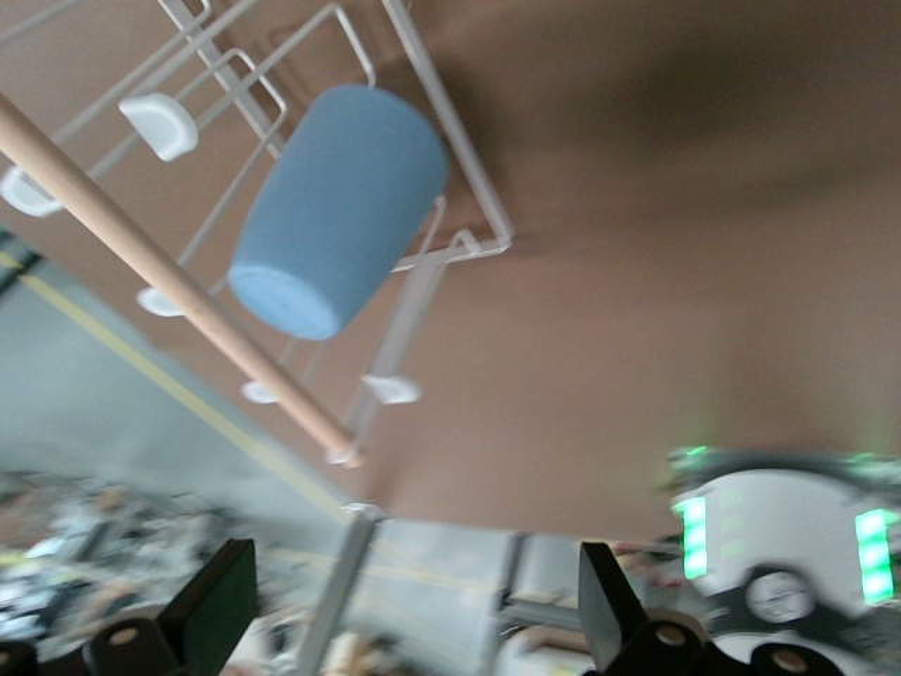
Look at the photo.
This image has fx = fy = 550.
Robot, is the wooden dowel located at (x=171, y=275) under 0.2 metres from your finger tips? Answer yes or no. yes
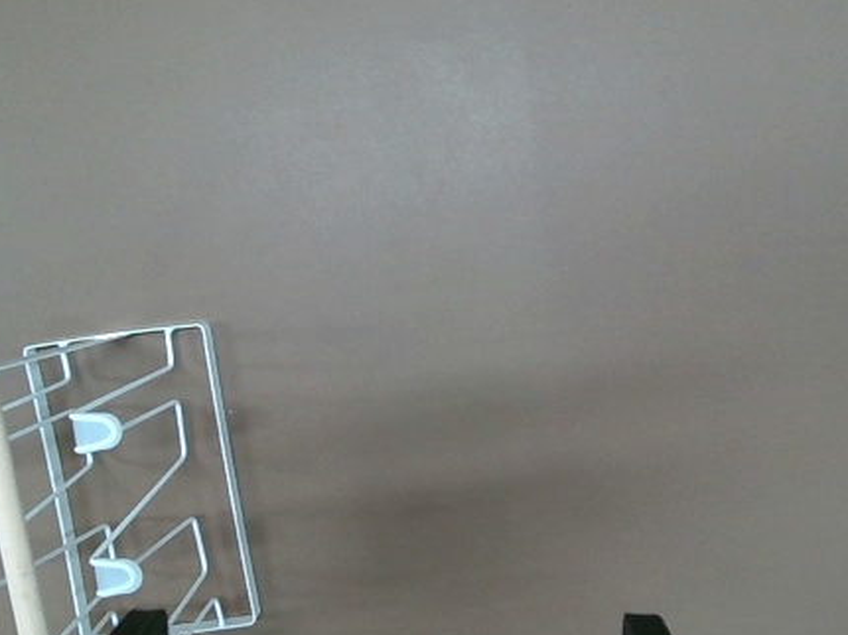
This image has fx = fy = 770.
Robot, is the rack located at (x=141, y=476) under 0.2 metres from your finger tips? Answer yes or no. no
